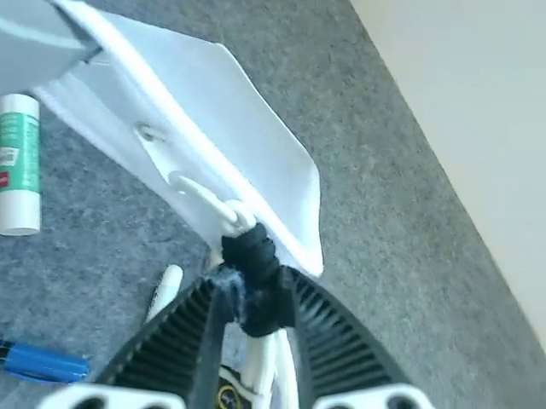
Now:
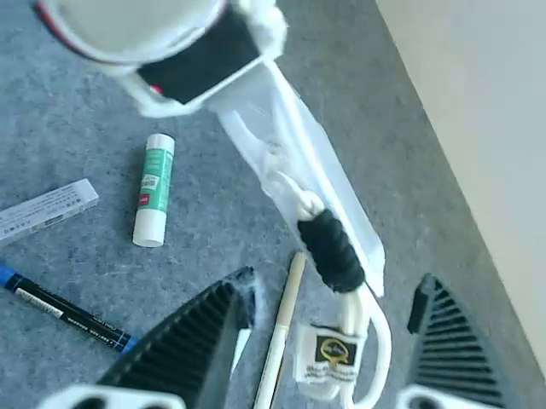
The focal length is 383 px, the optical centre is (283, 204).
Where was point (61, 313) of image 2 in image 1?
out of view
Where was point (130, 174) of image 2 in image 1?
out of view
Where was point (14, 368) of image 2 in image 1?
out of view
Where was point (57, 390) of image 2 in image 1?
out of view
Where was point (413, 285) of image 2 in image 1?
[362, 224]
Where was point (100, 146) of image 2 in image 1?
out of view
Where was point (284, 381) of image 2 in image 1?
hidden
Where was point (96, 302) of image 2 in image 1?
out of view
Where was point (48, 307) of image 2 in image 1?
out of view
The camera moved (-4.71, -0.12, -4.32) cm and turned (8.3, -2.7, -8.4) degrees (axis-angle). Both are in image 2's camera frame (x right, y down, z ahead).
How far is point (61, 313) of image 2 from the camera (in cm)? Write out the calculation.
Match in image 1: out of view, so can't triangulate
Depth ≈ 22.4 cm
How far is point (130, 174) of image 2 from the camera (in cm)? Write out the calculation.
Match in image 1: out of view, so can't triangulate
Depth ≈ 27.8 cm
